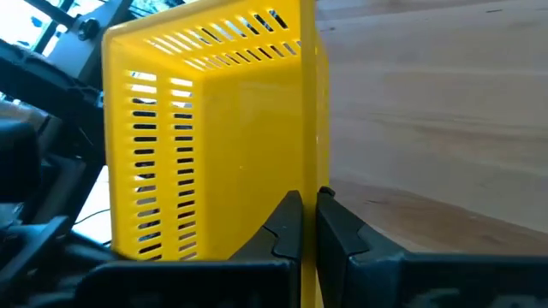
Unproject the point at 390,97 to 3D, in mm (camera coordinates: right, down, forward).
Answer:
(130, -67, 324)

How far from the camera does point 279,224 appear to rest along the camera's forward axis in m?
0.08

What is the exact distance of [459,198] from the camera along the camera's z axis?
0.804 ft

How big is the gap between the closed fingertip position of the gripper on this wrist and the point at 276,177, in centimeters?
7.0

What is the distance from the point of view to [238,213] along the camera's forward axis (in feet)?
0.62

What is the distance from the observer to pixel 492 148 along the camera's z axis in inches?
9.64

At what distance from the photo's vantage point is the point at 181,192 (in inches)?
7.58

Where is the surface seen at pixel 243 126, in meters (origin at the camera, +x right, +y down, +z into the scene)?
(-0.024, -0.019, 0.189)

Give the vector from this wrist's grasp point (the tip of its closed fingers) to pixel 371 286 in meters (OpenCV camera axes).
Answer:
(0.006, 0.006, -0.058)

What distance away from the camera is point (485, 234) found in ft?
0.74

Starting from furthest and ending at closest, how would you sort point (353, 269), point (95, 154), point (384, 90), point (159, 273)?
point (95, 154) > point (384, 90) > point (353, 269) > point (159, 273)

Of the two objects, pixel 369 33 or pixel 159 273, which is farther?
pixel 369 33

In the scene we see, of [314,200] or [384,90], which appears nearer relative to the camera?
[314,200]

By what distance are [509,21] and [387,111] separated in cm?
14.3

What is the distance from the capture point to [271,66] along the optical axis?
18.0 cm

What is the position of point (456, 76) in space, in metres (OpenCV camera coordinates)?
(0.185, -0.081, 0.288)

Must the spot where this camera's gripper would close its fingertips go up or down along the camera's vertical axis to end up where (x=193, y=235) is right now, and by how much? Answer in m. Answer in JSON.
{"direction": "down", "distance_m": 0.039}

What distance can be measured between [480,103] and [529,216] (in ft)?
0.36

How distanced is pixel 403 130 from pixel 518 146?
0.10 meters

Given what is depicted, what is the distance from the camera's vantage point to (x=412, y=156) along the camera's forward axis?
28.3cm

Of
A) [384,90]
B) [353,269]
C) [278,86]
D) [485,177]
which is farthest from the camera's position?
[384,90]

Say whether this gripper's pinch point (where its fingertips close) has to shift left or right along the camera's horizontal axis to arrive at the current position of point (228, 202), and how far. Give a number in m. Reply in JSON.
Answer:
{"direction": "left", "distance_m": 0.046}

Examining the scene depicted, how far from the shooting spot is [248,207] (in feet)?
0.61

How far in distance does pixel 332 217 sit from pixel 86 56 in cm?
80.1

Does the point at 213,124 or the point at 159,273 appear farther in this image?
the point at 213,124

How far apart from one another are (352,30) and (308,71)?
34.6 centimetres

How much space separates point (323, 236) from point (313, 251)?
15 millimetres
